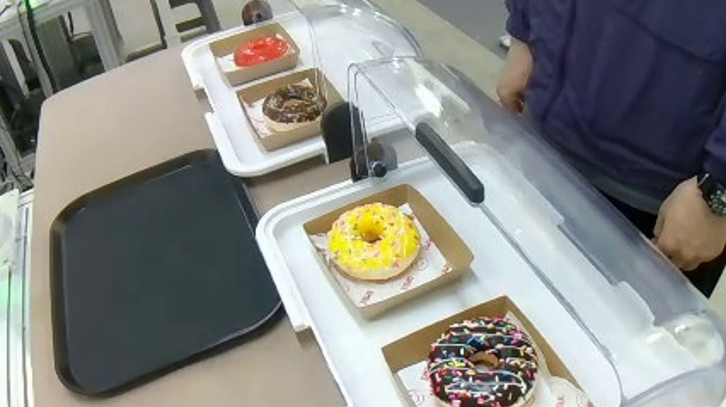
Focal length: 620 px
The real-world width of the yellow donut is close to 0.09 m.
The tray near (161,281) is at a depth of 0.69 m.
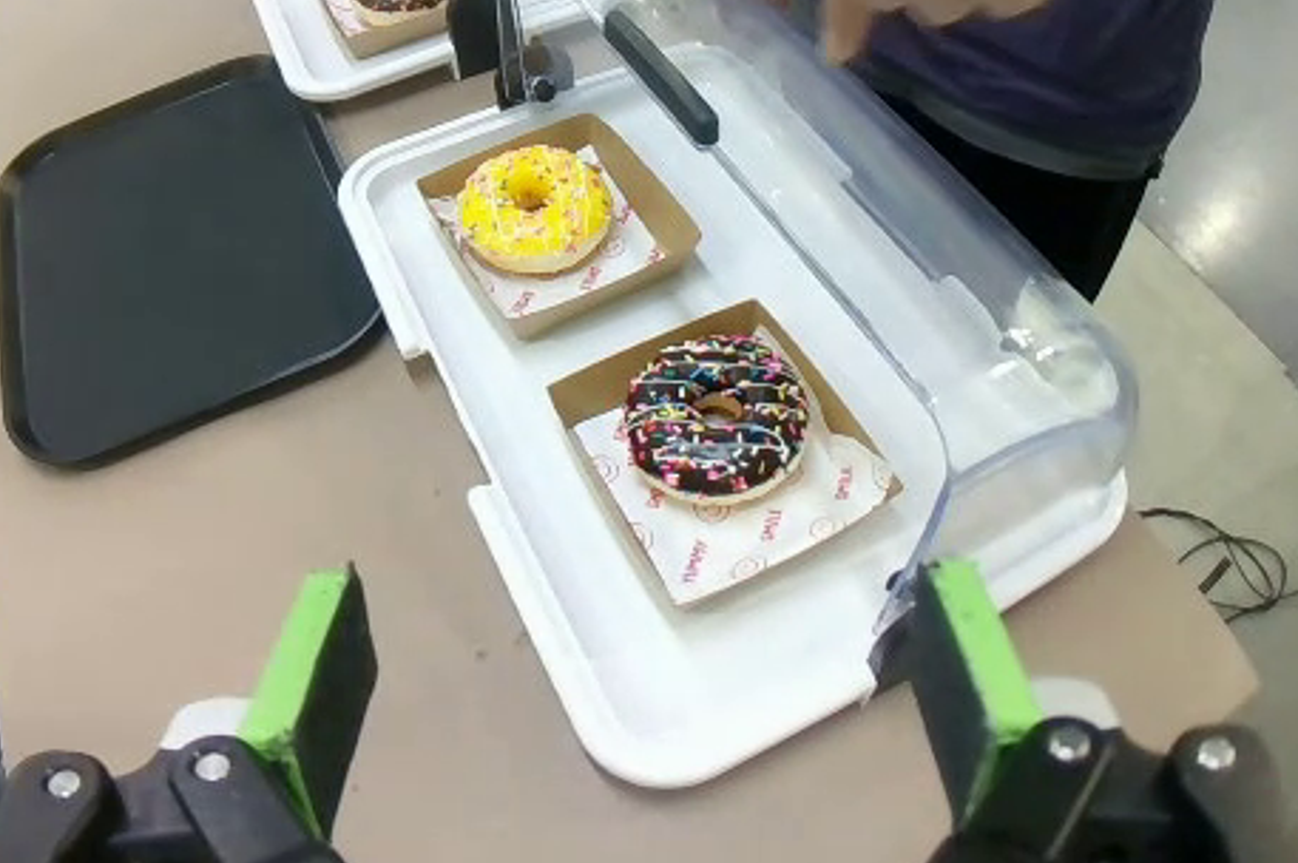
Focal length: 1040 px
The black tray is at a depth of 0.69 m.
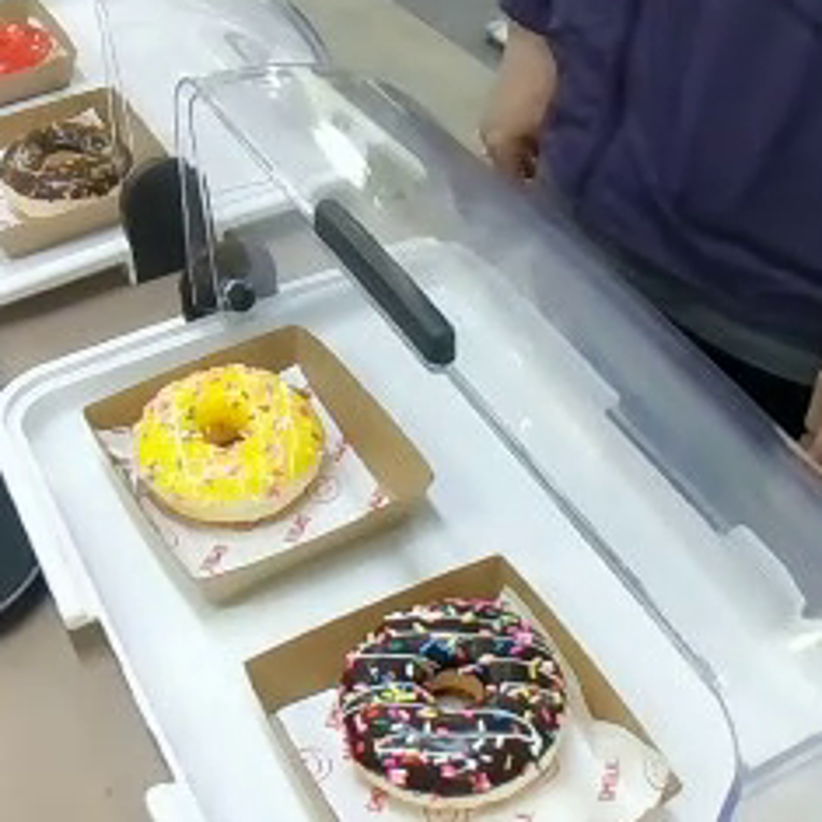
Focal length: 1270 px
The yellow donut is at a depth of 0.64 m.
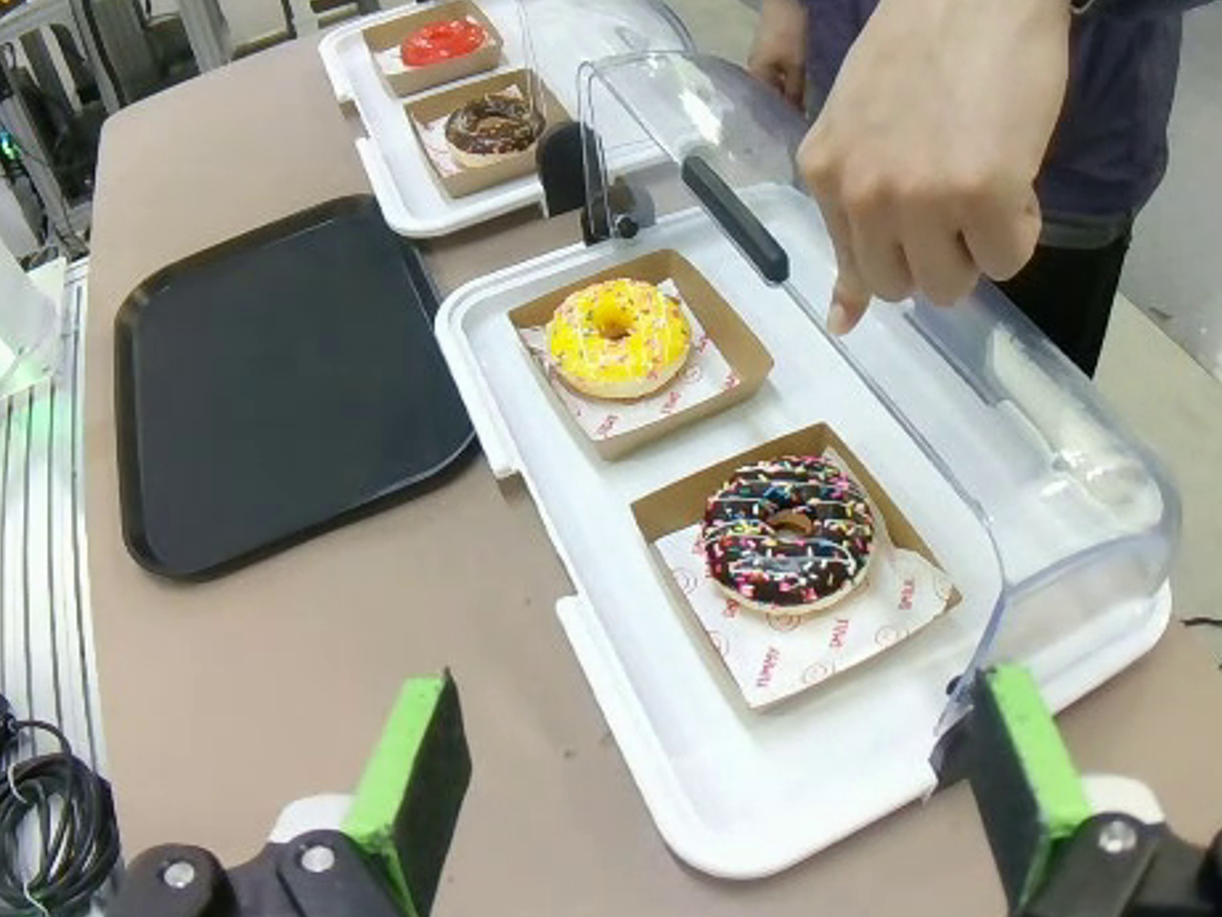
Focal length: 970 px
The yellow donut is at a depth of 0.65 m.
